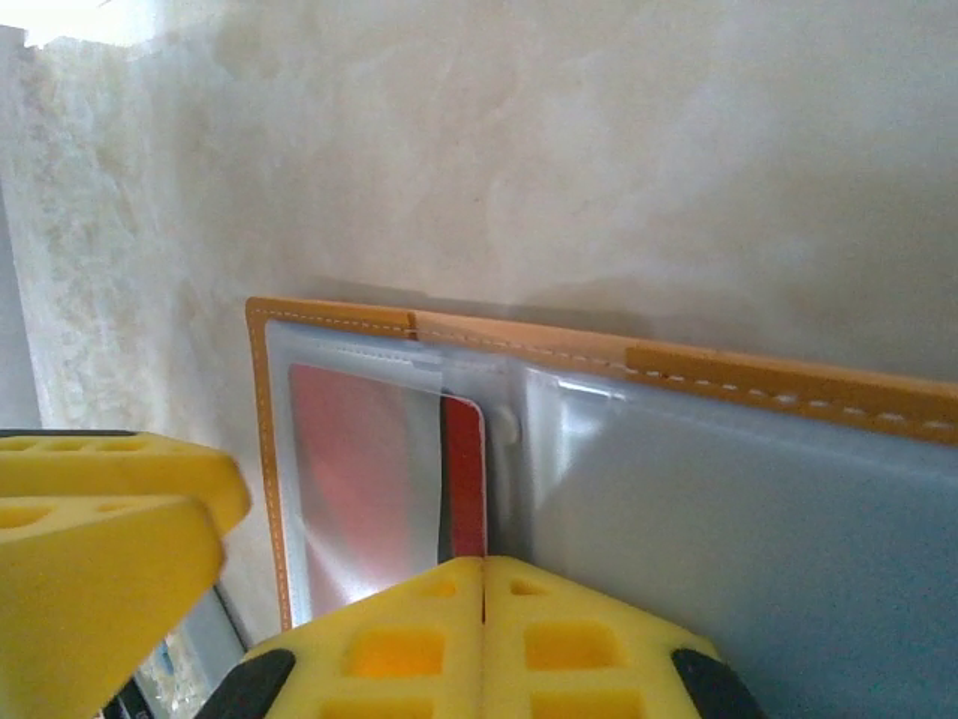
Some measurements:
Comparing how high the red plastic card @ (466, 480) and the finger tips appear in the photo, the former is higher.
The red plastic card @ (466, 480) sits 1.7 cm from the gripper's fingertips.
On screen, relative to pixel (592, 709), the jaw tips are higher.
